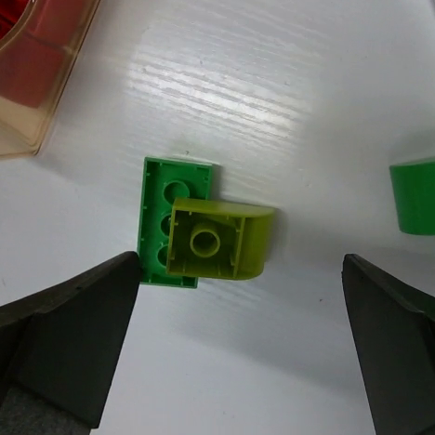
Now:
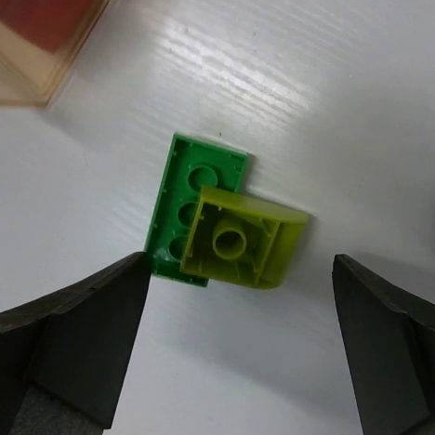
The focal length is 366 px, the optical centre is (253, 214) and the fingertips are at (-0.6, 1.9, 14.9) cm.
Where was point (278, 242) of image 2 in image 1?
[247, 235]
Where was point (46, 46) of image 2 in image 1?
[30, 103]
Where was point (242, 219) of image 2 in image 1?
[213, 220]
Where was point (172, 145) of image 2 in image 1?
[145, 167]
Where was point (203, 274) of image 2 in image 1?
[187, 274]
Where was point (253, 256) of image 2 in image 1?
[231, 252]
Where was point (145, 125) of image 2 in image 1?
[122, 155]
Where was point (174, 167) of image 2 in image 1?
[150, 186]
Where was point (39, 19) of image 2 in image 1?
[21, 82]
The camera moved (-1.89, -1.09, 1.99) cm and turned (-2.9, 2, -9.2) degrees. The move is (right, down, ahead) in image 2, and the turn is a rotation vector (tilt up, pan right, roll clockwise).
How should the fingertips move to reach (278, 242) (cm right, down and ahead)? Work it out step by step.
In image 1: (247, 235)
Lens distortion: small
Corrected for the turn = (247, 235) rotated by (2.9, -2, 9.2) degrees = (232, 214)
Shift in x = 232 - 278 = -46 px
Pixels from centre = 232 - 253 = -21 px
Depth = (focal length · move right - pixels from centre · move ahead) / shift = (366 · (-1.89) - (-21) · 1.99) / (-46) = (-691.74 - (-41.79)) / (-46) = -649.95 / (-46) = 14.1 cm
Right of the camera = (x - centre x) · depth / focal length = (278 - 253) · 14.1 / 366 = 1.0 cm
Down from the camera = (y - centre y) · depth / focal length = (242 - 214) · 14.1 / 366 = 1.1 cm
Offset = (right, down, depth) - fingertips = (1.0, 1.1, 14.1) - (-0.6, 1.9, 14.9) = (1.6, -0.8, -0.8) cm
If I closed now, would that point be between the fingertips? maybe
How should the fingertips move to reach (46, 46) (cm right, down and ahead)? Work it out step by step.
In image 1: (30, 103)
Lens distortion: too large to triangulate
Estimated depth ≈ 15.1 cm
Right of the camera ≈ -8.7 cm
Down from the camera ≈ -7.0 cm
Offset = (right, down, depth) - fingertips = (-8.7, -7.0, 15.1) - (-0.6, 1.9, 14.9) = (-8.1, -8.9, 0.2) cm
If I closed now, would that point be between the fingertips? no
